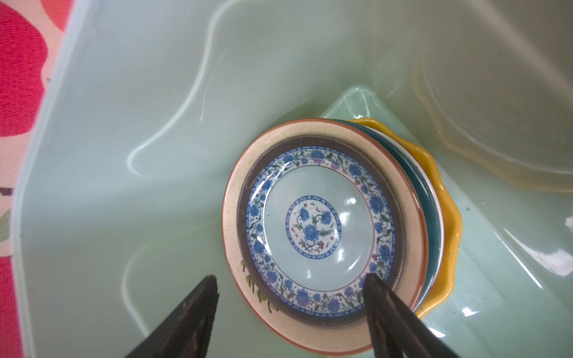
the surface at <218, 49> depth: 109 mm
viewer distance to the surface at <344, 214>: 173 mm
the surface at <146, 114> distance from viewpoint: 118 mm
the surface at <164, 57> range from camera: 100 mm
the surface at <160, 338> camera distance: 61 mm
